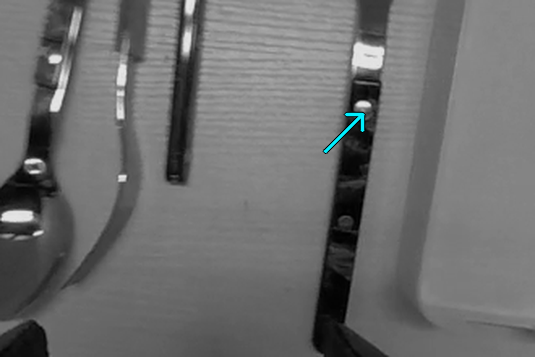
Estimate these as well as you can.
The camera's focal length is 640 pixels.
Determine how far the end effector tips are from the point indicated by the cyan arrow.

About 151 millimetres straight-line.

